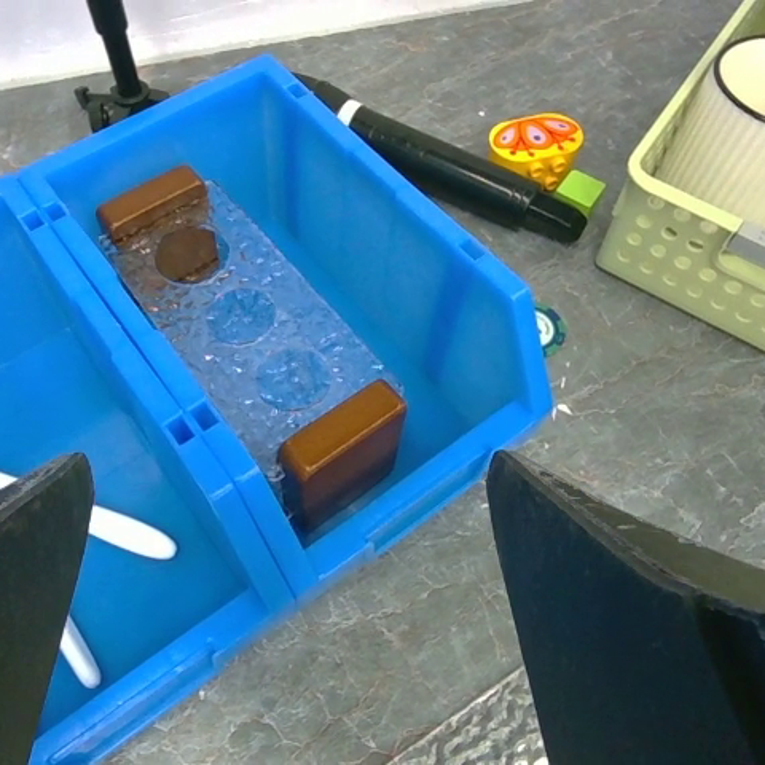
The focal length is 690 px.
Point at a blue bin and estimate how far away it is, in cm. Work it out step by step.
Position in the image: (429, 298)
Endpoints: (180, 94), (449, 497)
Size in the image = √((449 - 180)² + (497 - 94)²) = 485 px
Actual size ≈ 24.6 cm
Distance from the camera = focal length × actual size / size in the image = 690 × 24.6 / 485 = 35.0 cm
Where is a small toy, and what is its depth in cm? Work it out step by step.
Position in the image: (533, 142)
Endpoints: (499, 122), (573, 162)
Size in the image = √((573 - 499)² + (162 - 122)²) = 84 px
Actual size ≈ 5.5 cm
Distance from the camera = focal length × actual size / size in the image = 690 × 5.5 / 84 = 45.2 cm
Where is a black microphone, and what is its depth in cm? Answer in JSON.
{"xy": [458, 176], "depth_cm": 44.4}
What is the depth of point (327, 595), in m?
0.341
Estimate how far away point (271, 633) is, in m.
0.333
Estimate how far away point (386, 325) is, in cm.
40.0
